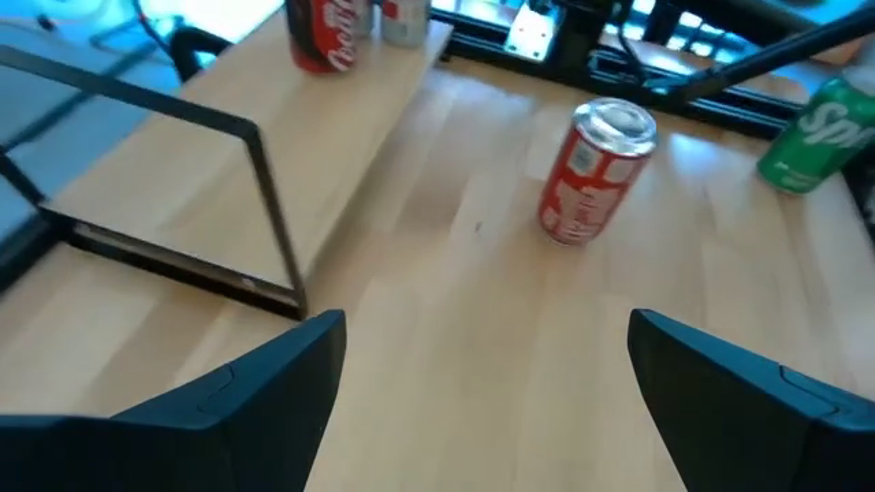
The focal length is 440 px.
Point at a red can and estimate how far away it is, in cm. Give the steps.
Position in the image: (594, 172)
Opposite edges: (569, 244), (625, 100)
Apparent size = √((625 - 569)² + (244 - 100)²) = 155 px
Physical size ≈ 12.6 cm
Depth = focal length × physical size / apparent size = 440 × 12.6 / 155 = 35.8 cm
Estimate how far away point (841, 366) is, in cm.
36.6
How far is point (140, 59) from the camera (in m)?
1.911
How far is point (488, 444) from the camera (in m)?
0.296
